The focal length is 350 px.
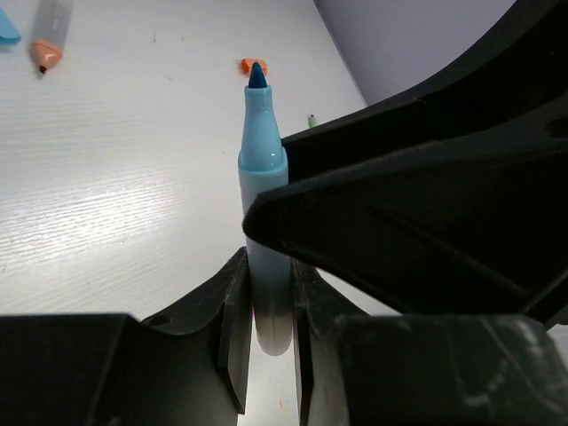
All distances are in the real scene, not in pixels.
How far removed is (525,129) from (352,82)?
28.49 inches

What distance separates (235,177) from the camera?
16.56 inches

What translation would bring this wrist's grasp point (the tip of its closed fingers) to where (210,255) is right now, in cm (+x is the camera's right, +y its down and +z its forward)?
(-7.3, 2.2, 21.1)

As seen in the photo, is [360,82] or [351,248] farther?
[360,82]

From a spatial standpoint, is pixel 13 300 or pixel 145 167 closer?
pixel 13 300

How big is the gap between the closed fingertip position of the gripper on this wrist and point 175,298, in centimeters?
20.4

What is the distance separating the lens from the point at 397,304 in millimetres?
101

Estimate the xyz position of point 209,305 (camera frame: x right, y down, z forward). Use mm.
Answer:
(-19, 22, 86)

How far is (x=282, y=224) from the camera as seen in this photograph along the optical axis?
0.092 m

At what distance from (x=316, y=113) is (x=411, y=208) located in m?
0.540

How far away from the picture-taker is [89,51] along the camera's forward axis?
34.8 cm

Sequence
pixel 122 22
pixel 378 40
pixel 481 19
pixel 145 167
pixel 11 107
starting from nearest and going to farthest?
pixel 11 107
pixel 145 167
pixel 122 22
pixel 481 19
pixel 378 40

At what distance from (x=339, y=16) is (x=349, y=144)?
0.814 meters

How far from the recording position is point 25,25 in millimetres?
314

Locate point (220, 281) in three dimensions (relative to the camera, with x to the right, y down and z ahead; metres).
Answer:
(-0.020, 0.019, 0.104)

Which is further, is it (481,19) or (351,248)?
(481,19)

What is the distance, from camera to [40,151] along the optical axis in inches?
11.26

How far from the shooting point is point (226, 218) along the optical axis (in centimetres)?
39.1

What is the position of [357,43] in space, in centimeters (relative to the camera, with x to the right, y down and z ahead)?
(16.1, -39.8, 78.4)

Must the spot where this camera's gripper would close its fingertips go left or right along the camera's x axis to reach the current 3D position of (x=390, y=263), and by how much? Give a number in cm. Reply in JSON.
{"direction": "right", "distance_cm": 3.4}

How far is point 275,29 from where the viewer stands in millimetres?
606

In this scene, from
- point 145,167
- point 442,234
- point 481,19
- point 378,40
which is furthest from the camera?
point 378,40

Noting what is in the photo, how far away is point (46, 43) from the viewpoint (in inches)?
12.20

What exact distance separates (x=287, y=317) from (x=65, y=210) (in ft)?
0.906

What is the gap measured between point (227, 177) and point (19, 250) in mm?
217

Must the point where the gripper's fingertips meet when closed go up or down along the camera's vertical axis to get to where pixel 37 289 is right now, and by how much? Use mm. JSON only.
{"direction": "down", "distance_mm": 36}
